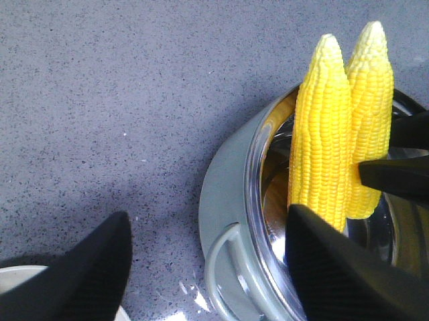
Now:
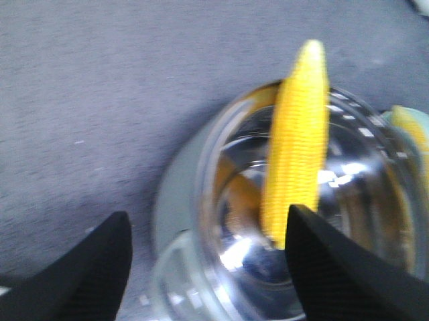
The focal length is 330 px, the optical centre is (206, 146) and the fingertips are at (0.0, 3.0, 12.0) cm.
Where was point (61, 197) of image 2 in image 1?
[110, 186]
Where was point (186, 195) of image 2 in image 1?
[234, 188]
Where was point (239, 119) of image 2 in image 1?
[283, 115]
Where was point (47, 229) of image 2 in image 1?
[96, 216]
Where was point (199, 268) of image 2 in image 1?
[250, 259]
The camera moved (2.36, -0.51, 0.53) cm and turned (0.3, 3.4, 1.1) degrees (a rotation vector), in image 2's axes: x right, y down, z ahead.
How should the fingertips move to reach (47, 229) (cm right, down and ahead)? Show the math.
Same point in image 1: (96, 216)
Lens distortion: small
With the camera's turn undone = (96, 216) rotated by (-0.3, -3.4, -1.1) degrees = (75, 222)
Disparity in x = 75 - 47 = 28 px
Pixels from centre = 75 - 206 = -131 px
Depth = (focal length × move right - pixels from centre × move ahead) / disparity = (330 × 2.36 - (-131) × 0.53) / 28 = (778.8 - (-69.43)) / 28 = 848.23 / 28 = 30.3 cm
Right of the camera ≈ -14.4 cm
Down from the camera ≈ 7.6 cm
From the fingertips = (right, down, depth) - fingertips = (-14.4, 7.6, 30.3) - (0.0, 3.0, 12.0) = (-14.4, 4.6, 18.3) cm
Is that point where the fingertips would close? no
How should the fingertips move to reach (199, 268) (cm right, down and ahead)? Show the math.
Same point in image 1: (250, 259)
Lens distortion: small
With the camera's turn undone = (250, 259) rotated by (-0.3, -3.4, -1.1) degrees = (232, 260)
Disparity in x = 232 - 199 = 33 px
Pixels from centre = 232 - 206 = 26 px
Depth = (focal length × move right - pixels from centre × move ahead) / disparity = (330 × 2.36 - 26 × 0.53) / 33 = (778.8 - 13.78) / 33 = 765.02 / 33 = 23.2 cm
Right of the camera = (x - centre x) × depth / focal length = (199 - 206) × 23.2 / 330 = -0.5 cm
Down from the camera = (y - centre y) × depth / focal length = (268 - 146) × 23.2 / 330 = 8.6 cm
From the fingertips = (right, down, depth) - fingertips = (-0.5, 8.6, 23.2) - (0.0, 3.0, 12.0) = (-0.5, 5.6, 11.2) cm
Is that point where the fingertips would close? no
